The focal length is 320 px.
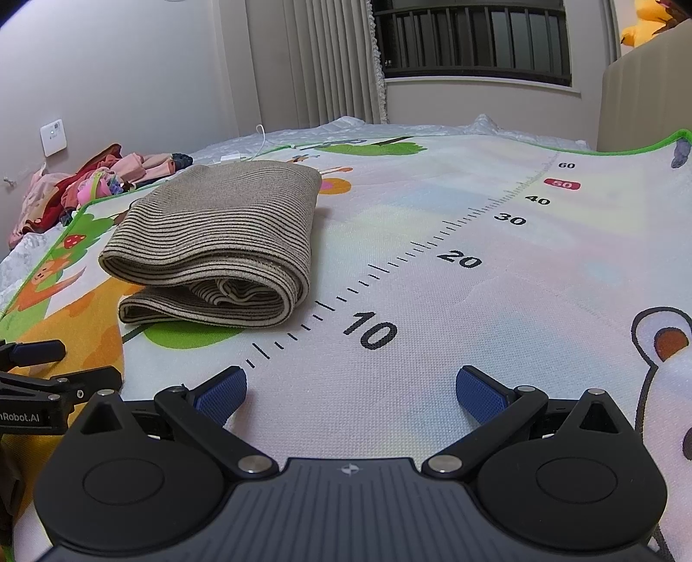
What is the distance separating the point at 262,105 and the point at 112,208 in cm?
174.4

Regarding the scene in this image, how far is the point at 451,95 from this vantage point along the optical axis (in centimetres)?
170.9

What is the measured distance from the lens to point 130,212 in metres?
0.21

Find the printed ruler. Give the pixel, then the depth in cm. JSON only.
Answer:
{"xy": [437, 246], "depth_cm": 25.1}

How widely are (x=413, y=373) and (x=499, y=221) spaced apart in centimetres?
19.9

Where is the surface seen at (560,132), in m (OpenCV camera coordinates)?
(1.245, -0.955, 1.435)

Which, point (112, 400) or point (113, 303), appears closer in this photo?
point (112, 400)

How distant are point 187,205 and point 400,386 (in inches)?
8.26

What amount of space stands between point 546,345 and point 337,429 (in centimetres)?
11.8

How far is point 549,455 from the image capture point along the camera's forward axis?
0.05 metres

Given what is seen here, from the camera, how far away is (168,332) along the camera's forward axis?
0.20 metres

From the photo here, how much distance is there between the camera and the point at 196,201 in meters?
0.24

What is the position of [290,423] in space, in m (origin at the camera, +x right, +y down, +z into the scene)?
(-0.027, 0.059, 0.137)

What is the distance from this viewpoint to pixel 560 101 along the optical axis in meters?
1.34

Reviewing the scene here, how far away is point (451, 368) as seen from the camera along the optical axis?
0.497 feet

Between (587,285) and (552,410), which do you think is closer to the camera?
(552,410)

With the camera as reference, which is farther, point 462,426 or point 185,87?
point 185,87

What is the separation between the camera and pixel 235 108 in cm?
175.4
